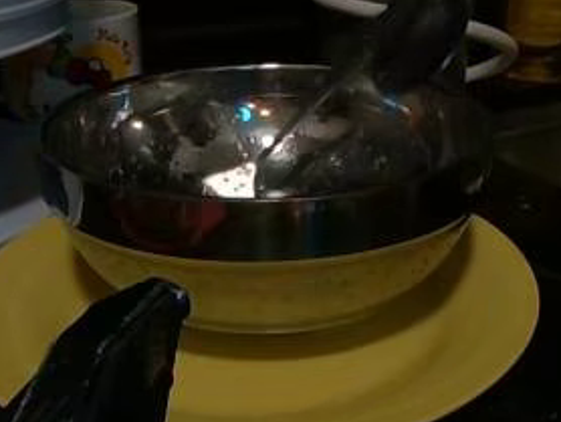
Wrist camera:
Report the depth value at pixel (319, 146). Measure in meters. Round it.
Roughly 0.34 meters from the viewpoint.

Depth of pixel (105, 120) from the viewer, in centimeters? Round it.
Roughly 33 centimeters.

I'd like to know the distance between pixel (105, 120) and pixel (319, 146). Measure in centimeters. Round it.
It's about 9 centimeters.

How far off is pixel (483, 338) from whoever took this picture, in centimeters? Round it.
Roughly 28 centimeters.

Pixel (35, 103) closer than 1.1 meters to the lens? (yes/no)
yes

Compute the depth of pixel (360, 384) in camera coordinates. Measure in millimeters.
It's 277 millimeters away.

